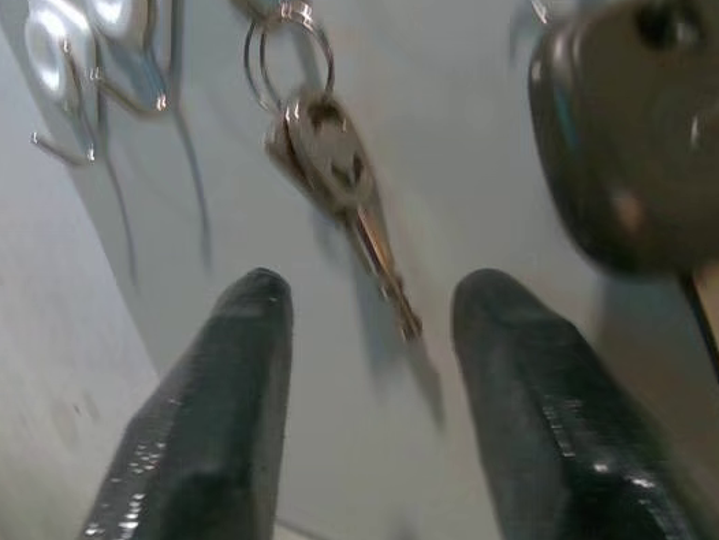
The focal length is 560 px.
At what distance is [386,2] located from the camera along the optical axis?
0.101m

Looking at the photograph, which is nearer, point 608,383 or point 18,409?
point 608,383

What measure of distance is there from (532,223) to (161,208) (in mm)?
137

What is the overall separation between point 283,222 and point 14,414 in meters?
0.590

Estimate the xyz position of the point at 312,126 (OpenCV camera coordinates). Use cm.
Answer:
(-1.0, -3.0, 11.3)

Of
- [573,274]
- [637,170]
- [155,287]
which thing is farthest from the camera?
[155,287]

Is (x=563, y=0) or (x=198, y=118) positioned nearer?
(x=563, y=0)

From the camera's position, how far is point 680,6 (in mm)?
64

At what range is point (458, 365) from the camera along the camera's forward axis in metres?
0.119

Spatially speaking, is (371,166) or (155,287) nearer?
(371,166)

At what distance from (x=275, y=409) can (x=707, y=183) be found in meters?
0.059

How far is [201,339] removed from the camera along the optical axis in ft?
0.254

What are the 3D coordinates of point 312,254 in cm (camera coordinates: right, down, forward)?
(-1.2, -0.4, 14.0)

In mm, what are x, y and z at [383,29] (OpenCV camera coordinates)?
(4, -45, 103)

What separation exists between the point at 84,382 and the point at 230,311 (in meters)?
0.323

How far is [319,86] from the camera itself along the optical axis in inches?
4.65

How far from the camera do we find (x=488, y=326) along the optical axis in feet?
0.293

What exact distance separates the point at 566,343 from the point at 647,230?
19mm

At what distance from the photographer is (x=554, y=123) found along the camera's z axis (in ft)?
0.223

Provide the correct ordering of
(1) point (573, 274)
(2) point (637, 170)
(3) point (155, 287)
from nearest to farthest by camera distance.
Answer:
(2) point (637, 170)
(1) point (573, 274)
(3) point (155, 287)

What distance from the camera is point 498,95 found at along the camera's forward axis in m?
0.093

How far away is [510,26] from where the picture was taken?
88 millimetres

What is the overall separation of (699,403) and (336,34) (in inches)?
3.59
